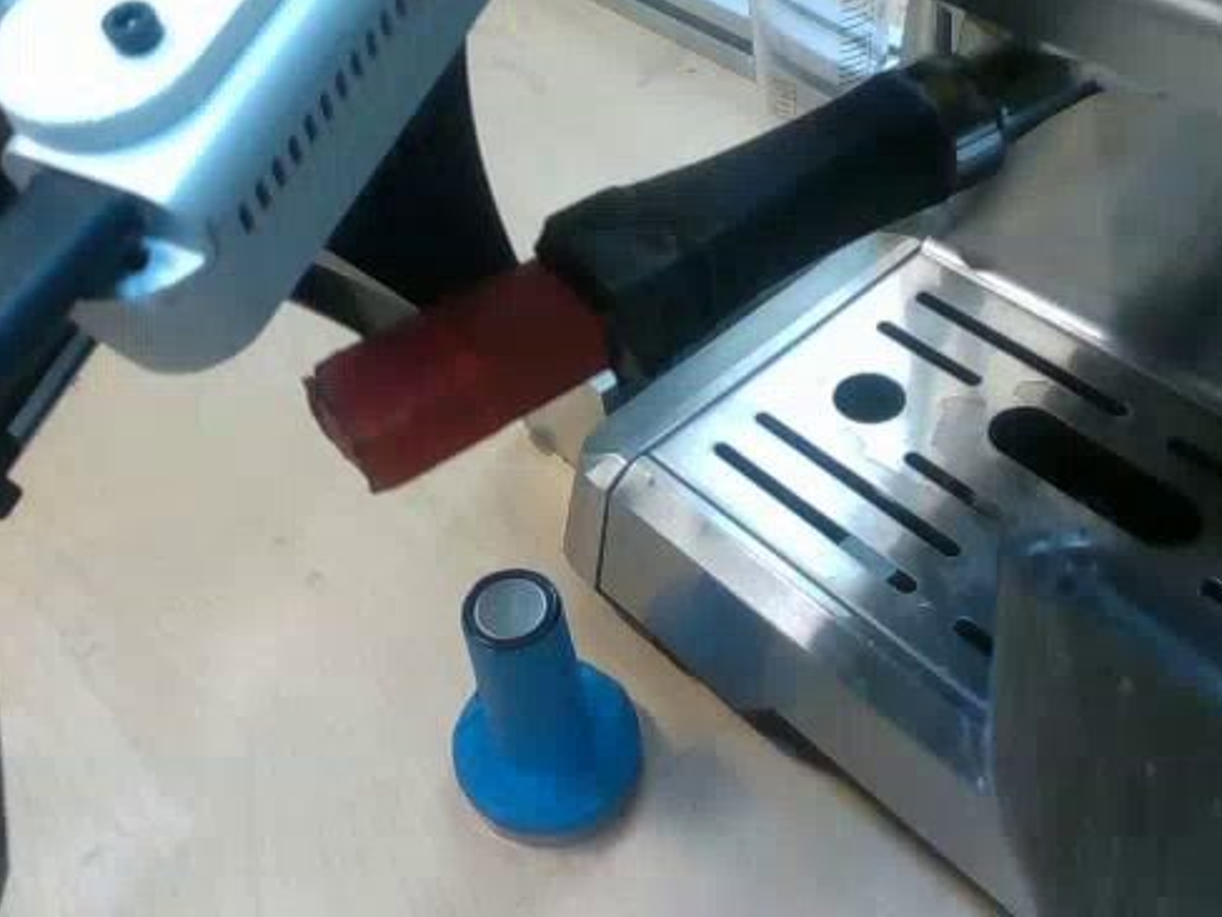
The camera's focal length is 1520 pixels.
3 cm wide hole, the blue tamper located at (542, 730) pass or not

no

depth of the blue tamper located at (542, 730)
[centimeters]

approx. 38.2 cm

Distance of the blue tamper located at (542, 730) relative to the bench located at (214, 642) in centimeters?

approx. 12.6 cm

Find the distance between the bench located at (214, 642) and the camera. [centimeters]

approx. 46.5 cm

